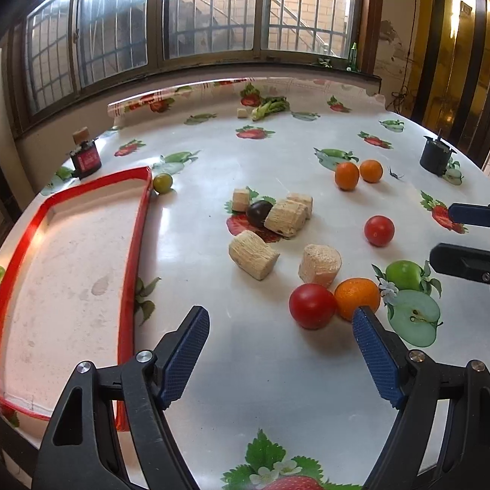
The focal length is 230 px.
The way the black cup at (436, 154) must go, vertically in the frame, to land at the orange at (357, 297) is down.
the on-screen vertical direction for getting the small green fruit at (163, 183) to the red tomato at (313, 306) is down
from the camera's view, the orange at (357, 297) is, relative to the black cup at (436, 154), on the left.
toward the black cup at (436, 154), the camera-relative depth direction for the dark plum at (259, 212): farther
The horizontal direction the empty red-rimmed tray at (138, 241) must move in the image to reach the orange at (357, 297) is right.
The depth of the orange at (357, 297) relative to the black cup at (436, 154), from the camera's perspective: closer.
